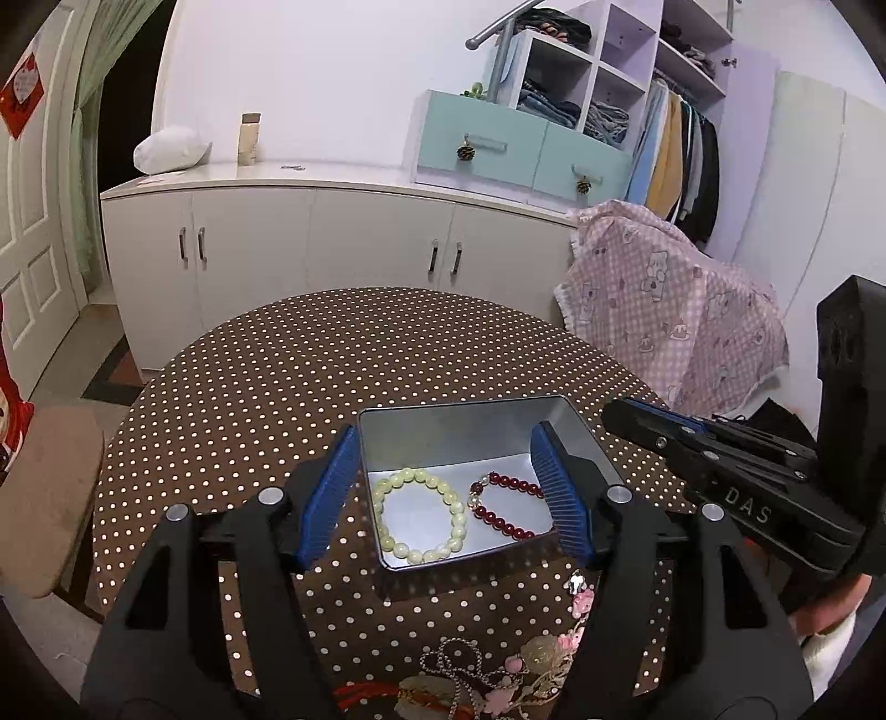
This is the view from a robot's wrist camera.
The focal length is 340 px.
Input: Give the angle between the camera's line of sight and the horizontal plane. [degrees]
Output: 36
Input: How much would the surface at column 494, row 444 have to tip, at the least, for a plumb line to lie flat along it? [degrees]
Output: 0
